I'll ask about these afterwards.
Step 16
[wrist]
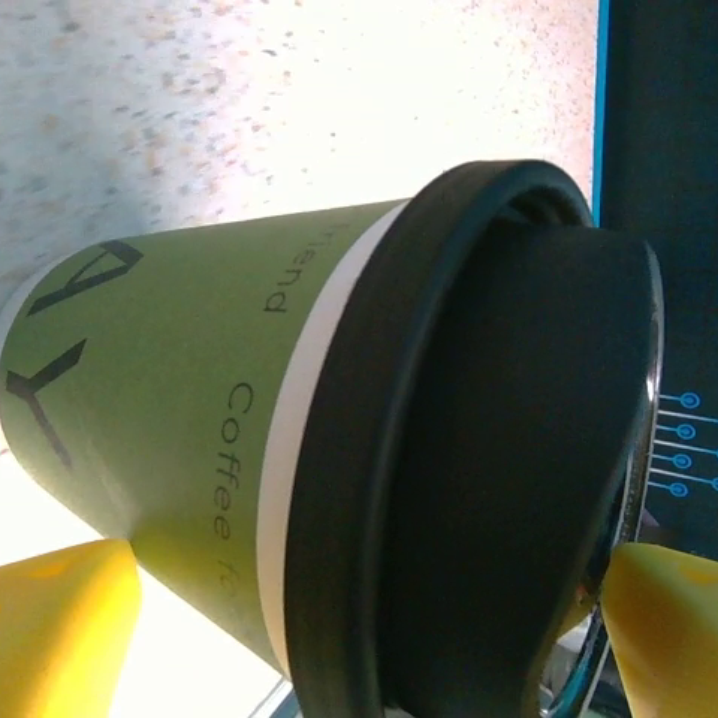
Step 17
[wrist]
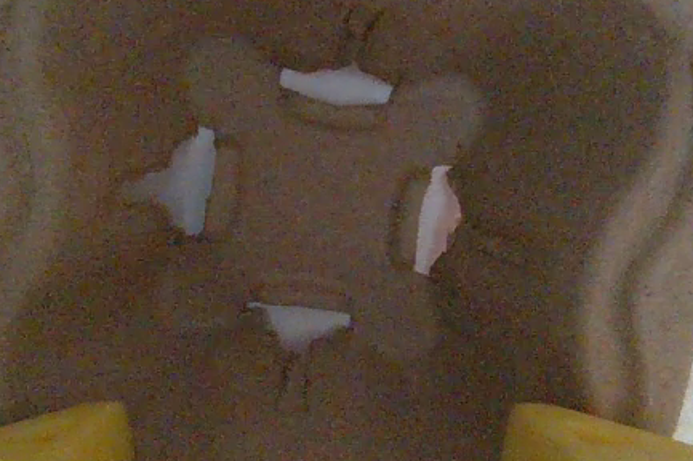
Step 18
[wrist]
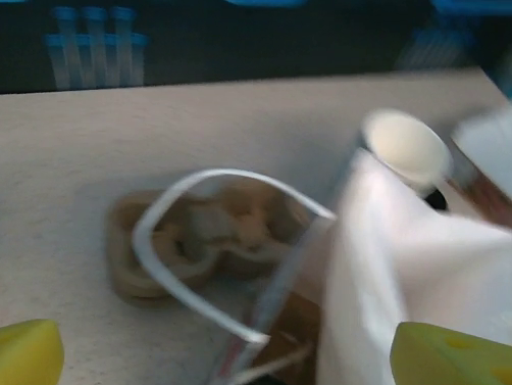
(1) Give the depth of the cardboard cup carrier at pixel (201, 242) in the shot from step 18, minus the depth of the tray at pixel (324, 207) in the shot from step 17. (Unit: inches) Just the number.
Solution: 10.9
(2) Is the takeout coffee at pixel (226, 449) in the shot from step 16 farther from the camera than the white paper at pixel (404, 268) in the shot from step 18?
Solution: No
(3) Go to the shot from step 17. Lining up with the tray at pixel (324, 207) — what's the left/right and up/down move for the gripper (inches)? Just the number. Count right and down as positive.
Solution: [+0.1, -0.6]
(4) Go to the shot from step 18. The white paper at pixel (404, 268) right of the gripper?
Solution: Yes
